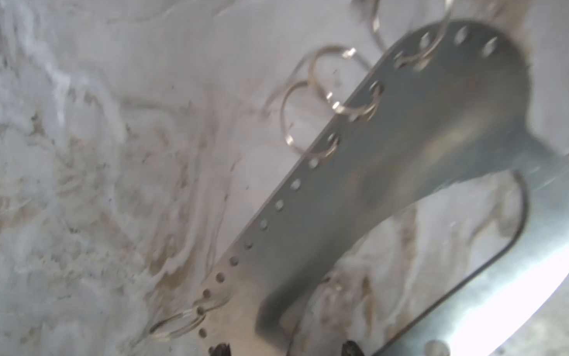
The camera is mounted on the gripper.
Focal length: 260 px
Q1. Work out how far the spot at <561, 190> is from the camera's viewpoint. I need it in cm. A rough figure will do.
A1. 7 cm

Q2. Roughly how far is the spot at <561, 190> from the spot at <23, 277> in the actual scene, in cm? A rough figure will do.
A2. 27 cm

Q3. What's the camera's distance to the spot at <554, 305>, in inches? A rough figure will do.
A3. 3 in

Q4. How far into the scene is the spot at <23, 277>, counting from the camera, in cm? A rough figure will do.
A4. 16 cm

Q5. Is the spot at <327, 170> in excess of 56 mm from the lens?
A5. yes

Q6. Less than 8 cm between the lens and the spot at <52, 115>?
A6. no

